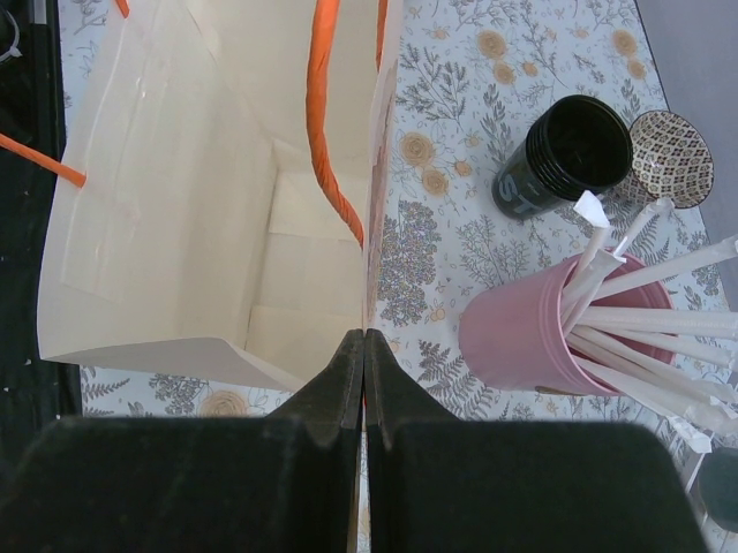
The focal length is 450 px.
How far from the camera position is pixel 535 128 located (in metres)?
0.396

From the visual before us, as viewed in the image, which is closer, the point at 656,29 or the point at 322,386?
the point at 322,386

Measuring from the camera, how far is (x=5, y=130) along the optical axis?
0.389 m

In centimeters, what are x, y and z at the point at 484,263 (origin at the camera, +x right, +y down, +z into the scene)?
(12.2, -1.9, 47.9)

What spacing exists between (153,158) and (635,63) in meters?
0.636

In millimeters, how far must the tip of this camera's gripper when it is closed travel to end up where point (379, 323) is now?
290

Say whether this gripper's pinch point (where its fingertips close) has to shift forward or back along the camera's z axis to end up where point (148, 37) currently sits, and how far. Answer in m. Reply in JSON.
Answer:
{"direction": "forward", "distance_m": 0.056}

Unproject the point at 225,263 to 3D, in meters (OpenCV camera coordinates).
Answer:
(-0.103, -0.013, 0.325)

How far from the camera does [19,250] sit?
37.9 centimetres

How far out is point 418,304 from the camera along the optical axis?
0.451m

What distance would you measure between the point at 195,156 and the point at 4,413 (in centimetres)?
27.3

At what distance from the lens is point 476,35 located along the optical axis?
21.30 inches

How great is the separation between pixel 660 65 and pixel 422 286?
48.3cm

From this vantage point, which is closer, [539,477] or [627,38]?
[539,477]

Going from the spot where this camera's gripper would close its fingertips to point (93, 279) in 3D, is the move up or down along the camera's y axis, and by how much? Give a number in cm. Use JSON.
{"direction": "up", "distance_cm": 2.0}

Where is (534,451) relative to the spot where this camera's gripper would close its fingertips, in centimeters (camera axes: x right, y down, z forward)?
(1.3, -0.7, -11.6)

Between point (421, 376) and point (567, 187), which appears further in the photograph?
point (421, 376)

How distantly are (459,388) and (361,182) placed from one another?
0.719 feet

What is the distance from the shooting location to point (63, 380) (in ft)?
1.206

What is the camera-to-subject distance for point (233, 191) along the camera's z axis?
32.2 centimetres

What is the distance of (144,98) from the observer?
8.20 inches

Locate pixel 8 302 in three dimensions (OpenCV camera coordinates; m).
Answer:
(-0.297, 0.017, 0.369)

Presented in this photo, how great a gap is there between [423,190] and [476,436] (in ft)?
1.514

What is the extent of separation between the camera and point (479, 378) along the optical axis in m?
0.447

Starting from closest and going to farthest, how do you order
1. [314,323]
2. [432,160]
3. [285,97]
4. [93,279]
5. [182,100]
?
[93,279] < [182,100] < [285,97] < [314,323] < [432,160]

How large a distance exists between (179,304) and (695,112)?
668 mm

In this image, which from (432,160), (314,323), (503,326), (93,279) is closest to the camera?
(93,279)
